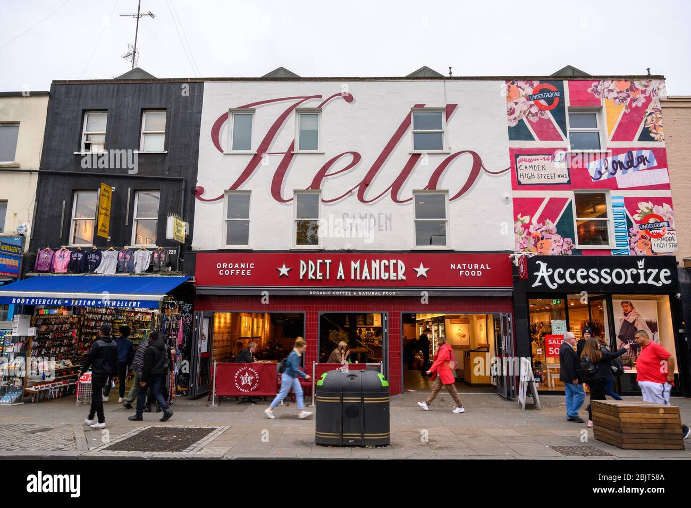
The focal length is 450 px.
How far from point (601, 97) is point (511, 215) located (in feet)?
16.7

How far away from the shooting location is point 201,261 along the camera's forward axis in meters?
13.9

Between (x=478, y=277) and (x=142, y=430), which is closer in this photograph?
(x=142, y=430)

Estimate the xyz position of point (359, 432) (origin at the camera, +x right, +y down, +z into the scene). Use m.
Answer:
(0.23, 3.05, 7.66)

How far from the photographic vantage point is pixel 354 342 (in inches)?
611

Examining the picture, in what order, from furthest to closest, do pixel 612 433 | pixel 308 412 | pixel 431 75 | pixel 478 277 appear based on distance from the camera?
pixel 431 75, pixel 478 277, pixel 308 412, pixel 612 433

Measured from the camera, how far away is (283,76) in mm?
16500

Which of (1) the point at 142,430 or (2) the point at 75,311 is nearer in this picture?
(1) the point at 142,430

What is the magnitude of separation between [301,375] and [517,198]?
8.98 metres

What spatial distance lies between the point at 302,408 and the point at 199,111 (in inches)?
419

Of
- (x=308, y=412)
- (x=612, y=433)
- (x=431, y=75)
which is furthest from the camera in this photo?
(x=431, y=75)

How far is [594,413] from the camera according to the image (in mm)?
8508

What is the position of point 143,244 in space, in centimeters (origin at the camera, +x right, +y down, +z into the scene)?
(-655, -29, 1446)

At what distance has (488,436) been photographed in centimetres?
870

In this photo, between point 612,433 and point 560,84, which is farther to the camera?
point 560,84

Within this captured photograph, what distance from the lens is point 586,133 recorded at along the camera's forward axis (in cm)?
1477

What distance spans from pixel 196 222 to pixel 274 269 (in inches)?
122

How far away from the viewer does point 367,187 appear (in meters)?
14.4

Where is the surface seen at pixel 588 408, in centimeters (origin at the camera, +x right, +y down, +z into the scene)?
(527, 334, 968)

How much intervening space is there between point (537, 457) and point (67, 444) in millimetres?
7946

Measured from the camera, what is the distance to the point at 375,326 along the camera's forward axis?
15.4m

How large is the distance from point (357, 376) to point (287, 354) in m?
8.50

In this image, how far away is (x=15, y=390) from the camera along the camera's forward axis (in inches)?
480
